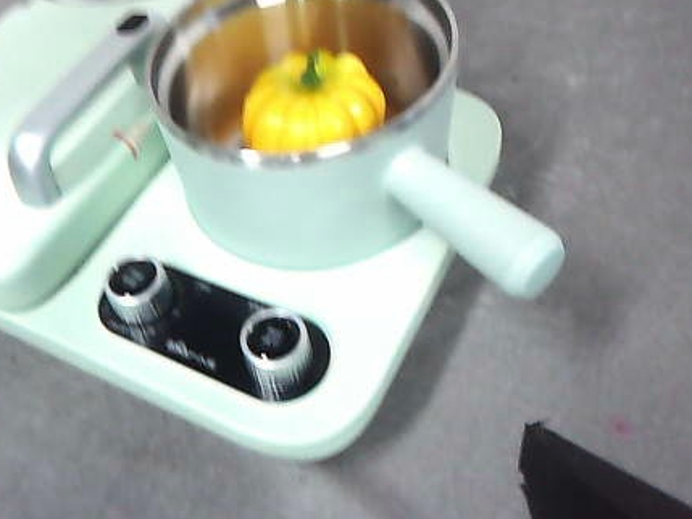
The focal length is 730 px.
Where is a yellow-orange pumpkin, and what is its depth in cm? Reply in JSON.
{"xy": [313, 103], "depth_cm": 38.9}
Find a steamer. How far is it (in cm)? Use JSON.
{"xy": [310, 200], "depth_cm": 34.5}
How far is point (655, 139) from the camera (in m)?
0.479
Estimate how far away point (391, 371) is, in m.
0.354
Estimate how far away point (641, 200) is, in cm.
45.2
